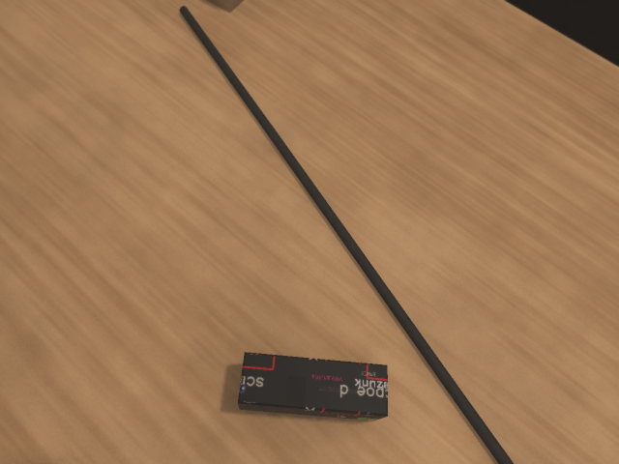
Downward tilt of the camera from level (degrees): 63°
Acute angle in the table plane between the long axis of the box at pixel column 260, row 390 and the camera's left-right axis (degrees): 4°
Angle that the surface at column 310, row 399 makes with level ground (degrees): 0°
